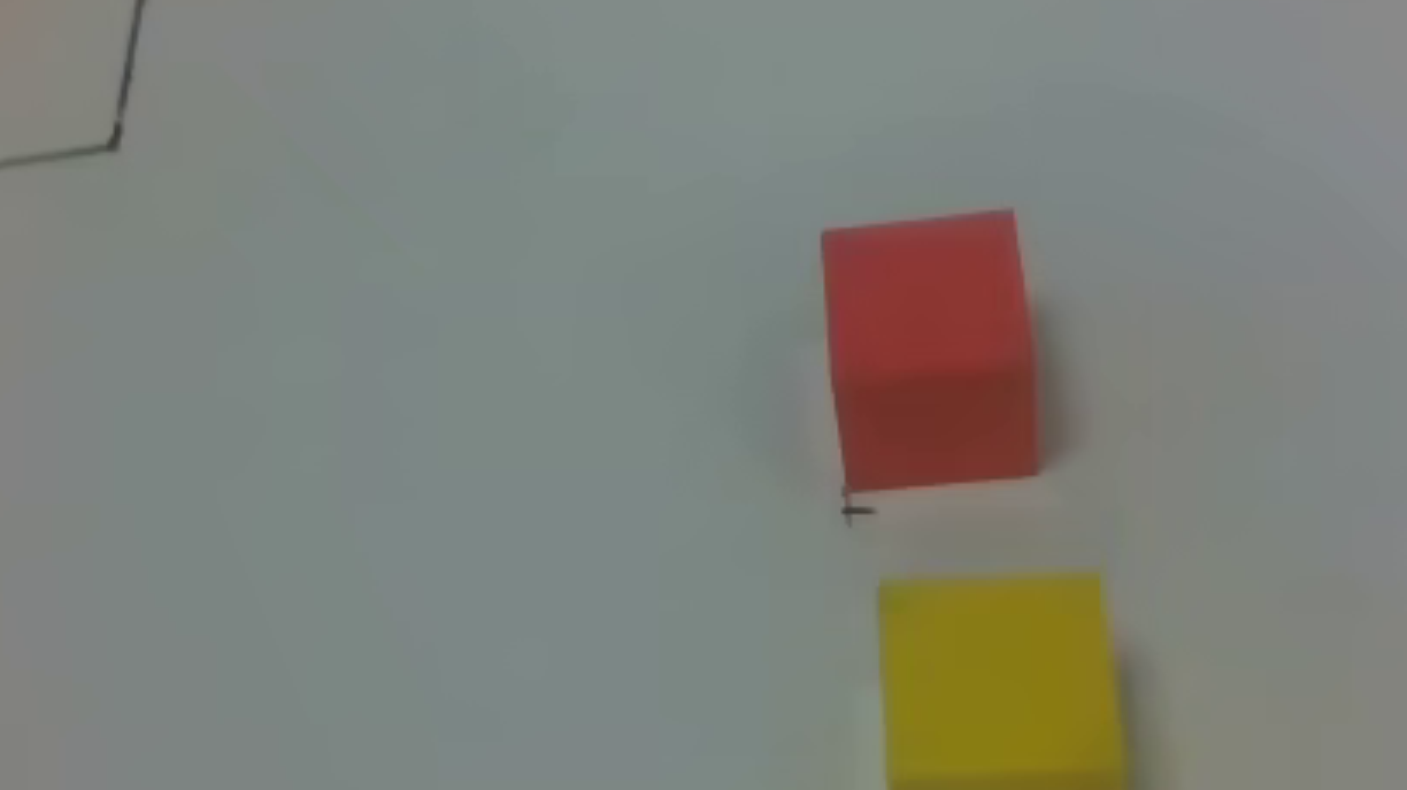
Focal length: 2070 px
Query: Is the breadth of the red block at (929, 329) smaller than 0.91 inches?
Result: Nope.
